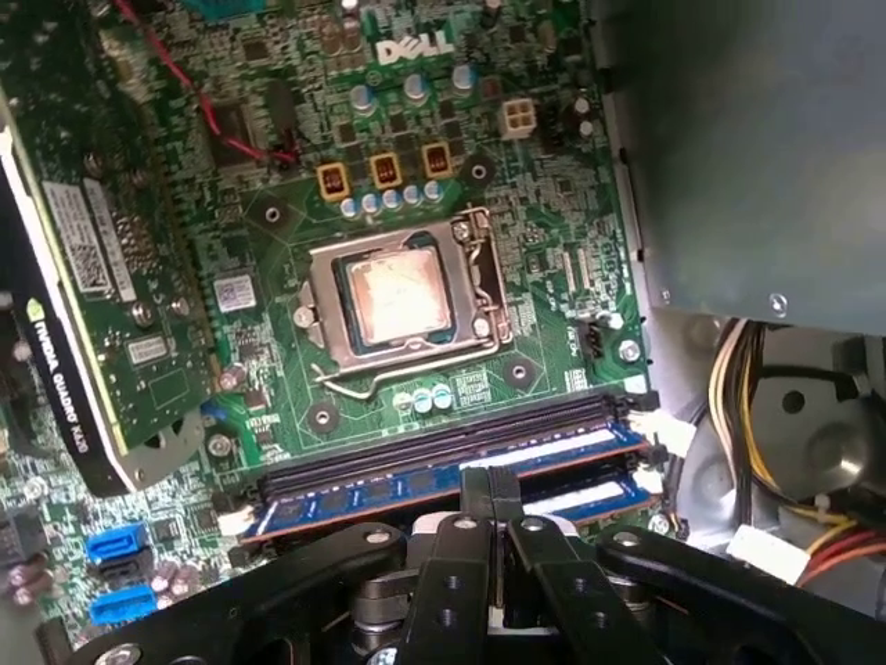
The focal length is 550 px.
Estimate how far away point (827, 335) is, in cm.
22.7
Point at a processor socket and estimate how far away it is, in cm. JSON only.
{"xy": [410, 297], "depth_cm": 19.5}
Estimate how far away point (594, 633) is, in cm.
7.7
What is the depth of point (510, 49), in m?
0.193
